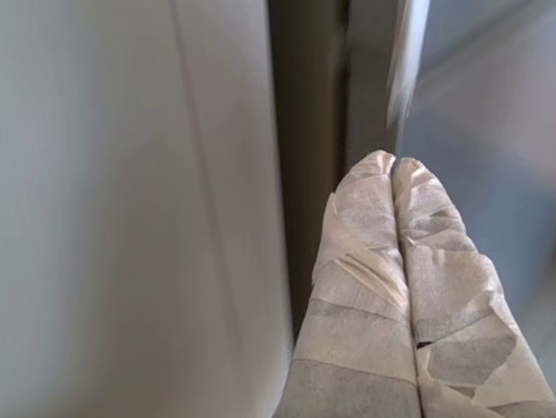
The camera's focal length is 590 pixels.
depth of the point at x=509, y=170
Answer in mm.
655 millimetres
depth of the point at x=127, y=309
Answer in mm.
420 millimetres
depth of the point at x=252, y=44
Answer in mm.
379 millimetres
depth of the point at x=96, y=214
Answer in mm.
357 millimetres
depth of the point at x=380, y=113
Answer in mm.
408 millimetres
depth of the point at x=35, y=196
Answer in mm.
320 millimetres
